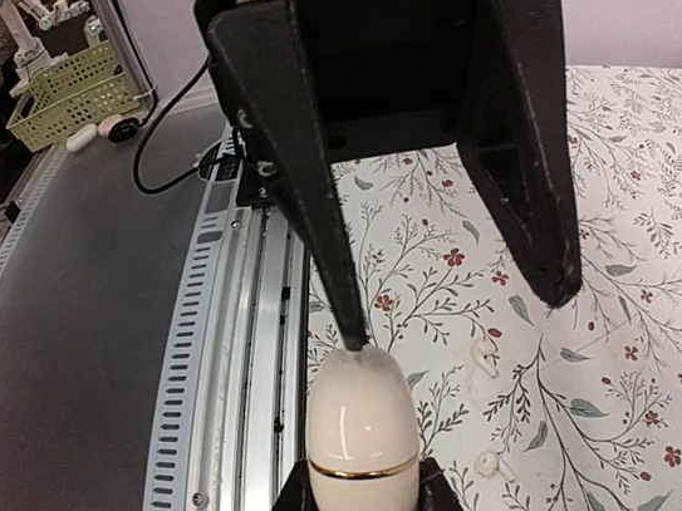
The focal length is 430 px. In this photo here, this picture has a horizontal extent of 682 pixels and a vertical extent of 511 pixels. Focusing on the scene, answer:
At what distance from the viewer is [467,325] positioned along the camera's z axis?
33.3cm

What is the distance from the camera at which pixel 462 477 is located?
261 millimetres

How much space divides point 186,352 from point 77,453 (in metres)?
0.148

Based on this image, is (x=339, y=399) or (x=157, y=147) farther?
(x=157, y=147)

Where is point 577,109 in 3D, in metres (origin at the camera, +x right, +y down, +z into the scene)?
(0.312, -0.195, 0.488)

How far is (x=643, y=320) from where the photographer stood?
300 mm

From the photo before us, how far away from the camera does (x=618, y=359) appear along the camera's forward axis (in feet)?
0.938

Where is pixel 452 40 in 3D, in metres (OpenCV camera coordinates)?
(0.031, -0.061, 0.108)

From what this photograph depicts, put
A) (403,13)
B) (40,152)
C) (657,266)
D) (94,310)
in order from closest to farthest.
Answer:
(403,13) < (657,266) < (94,310) < (40,152)

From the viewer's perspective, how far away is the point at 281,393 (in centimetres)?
32.9

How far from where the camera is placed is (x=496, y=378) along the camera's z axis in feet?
0.988

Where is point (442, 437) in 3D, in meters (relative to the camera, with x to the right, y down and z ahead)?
(0.072, 0.130, 0.281)

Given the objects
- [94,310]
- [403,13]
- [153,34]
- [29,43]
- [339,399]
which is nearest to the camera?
[339,399]

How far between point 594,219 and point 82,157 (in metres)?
0.751

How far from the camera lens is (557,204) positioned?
80 millimetres

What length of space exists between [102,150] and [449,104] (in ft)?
2.190

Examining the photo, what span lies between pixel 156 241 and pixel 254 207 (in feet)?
0.399

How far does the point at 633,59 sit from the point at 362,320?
82.7 centimetres

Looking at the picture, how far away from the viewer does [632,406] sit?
260 mm

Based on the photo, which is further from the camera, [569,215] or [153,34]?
[153,34]

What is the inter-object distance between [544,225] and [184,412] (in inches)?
12.88

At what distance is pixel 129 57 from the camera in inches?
23.49

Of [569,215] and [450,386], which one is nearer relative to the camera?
[569,215]
